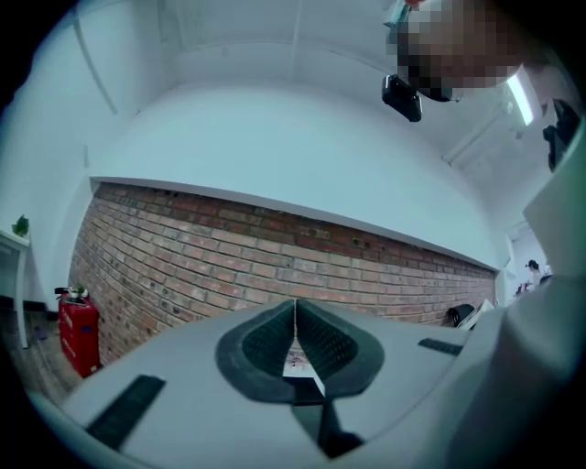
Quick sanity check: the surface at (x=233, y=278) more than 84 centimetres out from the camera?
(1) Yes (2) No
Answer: (2) No
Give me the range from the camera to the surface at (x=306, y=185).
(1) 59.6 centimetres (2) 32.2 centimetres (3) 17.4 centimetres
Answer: (1) 59.6 centimetres
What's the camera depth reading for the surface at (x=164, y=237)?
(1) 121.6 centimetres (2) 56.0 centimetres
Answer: (2) 56.0 centimetres
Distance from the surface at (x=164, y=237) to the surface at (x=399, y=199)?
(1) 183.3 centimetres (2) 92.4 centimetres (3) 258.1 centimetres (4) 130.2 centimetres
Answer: (4) 130.2 centimetres
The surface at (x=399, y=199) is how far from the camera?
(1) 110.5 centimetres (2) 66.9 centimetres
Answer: (2) 66.9 centimetres
